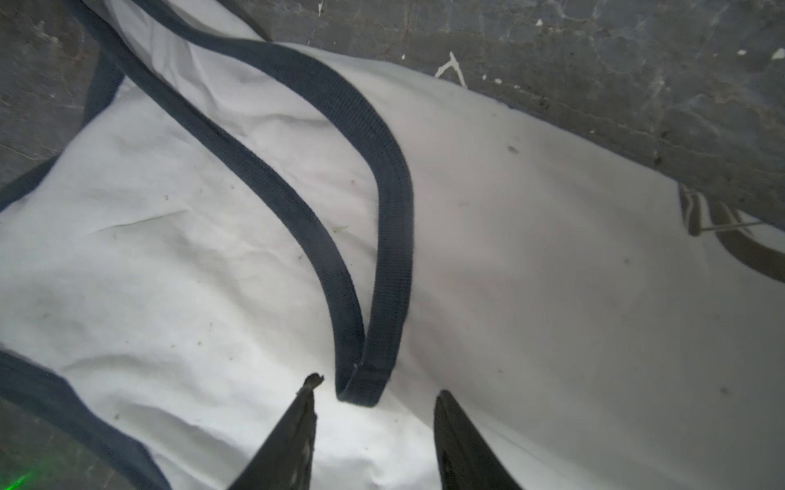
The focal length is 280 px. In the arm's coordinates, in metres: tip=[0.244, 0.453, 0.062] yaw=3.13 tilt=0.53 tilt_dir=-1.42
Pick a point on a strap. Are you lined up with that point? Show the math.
Strap: pixel (366, 354)
Going straight down, the gripper lands at: (382, 358)
Offset right in the image ~ -0.008 m
Offset up in the image ~ 0.002 m
Image right, in the arm's axes = (cos(yaw), sin(yaw)) = (cos(3.13), sin(3.13)) = (-1.000, 0.012)
Image up, in the arm's axes = (-sin(yaw), cos(yaw)) = (-0.012, -1.000)
Move = offset right * image right + offset up * image up = -0.008 * (-1.000, 0.012) + 0.002 * (-0.012, -1.000) = (0.008, -0.002) m
Goal = tip + move = (0.244, 0.453) + (0.008, -0.002) = (0.252, 0.451) m
Length of the move = sqrt(0.008**2 + (-0.002)**2) = 0.008 m
Lined up (within 0.02 m)? 0.008 < 0.02, so yes
